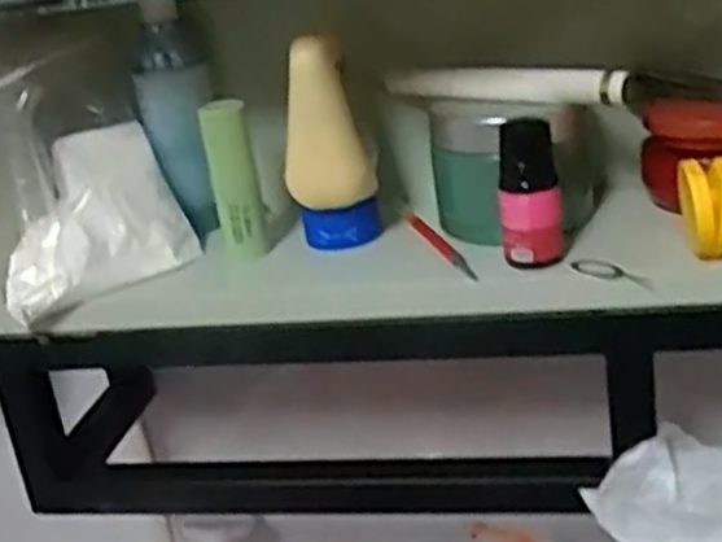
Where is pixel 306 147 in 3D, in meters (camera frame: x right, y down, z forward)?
(-0.024, -0.054, 0.433)

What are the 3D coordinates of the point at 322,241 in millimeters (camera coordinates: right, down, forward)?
(-18, -14, 457)

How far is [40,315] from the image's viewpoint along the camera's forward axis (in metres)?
0.442

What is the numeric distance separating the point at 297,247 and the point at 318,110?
0.238ft

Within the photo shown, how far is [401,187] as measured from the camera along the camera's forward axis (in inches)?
19.67

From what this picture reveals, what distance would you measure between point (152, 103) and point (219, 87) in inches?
1.33

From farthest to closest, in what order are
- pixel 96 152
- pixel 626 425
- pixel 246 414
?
pixel 246 414, pixel 96 152, pixel 626 425

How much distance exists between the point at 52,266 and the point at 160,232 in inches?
2.02

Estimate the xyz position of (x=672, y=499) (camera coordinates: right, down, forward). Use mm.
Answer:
(132, 97, 418)

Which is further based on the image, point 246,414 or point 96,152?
point 246,414

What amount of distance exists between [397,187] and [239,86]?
0.094 m

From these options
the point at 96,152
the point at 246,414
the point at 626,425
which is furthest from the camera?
the point at 246,414

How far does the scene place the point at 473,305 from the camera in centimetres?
40.0

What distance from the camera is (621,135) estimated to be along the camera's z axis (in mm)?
484

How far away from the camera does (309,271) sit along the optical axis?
0.449 m

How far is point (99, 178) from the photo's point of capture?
0.458 meters

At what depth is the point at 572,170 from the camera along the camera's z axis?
0.436m

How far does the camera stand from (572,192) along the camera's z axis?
442 millimetres

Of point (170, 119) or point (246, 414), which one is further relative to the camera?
point (246, 414)

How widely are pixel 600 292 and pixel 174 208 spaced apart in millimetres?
204

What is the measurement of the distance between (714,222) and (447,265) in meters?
0.109

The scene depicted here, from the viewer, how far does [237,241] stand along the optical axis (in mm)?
457
